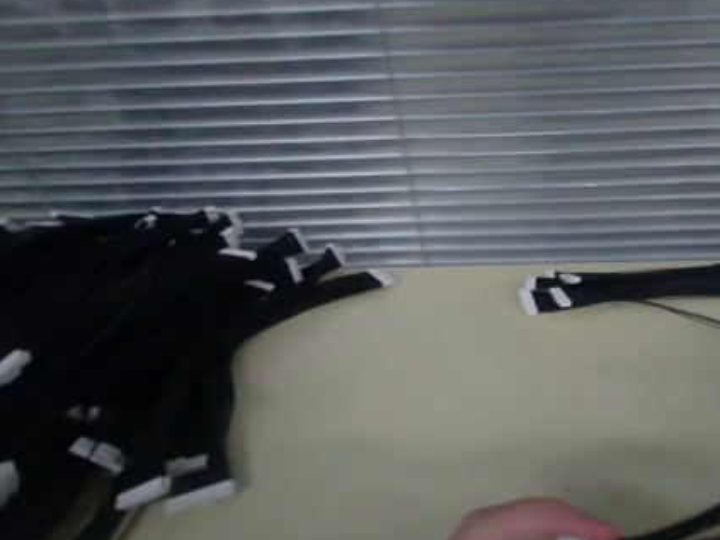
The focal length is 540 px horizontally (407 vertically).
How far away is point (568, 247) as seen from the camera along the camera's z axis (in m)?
0.515

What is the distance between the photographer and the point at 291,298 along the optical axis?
1.636 feet

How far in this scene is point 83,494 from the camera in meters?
0.318

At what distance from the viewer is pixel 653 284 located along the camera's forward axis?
0.433 m

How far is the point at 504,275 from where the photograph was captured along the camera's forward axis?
494 mm

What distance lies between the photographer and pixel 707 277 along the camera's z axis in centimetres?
42.7

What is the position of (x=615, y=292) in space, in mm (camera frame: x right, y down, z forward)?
(222, 25, 431)

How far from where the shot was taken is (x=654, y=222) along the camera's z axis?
1.593ft

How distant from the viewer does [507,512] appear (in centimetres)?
16.2

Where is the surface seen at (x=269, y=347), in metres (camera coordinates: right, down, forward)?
(-0.061, 0.077, 0.437)

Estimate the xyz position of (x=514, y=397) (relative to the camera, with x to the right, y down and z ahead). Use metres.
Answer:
(0.098, 0.106, 0.326)

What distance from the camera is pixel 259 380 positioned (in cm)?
39.5
